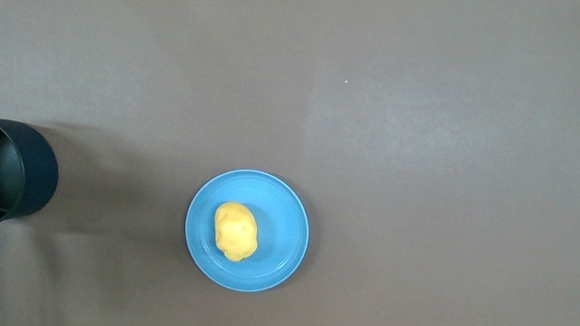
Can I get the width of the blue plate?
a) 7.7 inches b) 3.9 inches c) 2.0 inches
a
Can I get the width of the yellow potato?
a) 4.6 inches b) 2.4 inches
b
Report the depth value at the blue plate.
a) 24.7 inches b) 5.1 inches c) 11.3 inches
a
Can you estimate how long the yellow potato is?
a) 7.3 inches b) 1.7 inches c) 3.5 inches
c
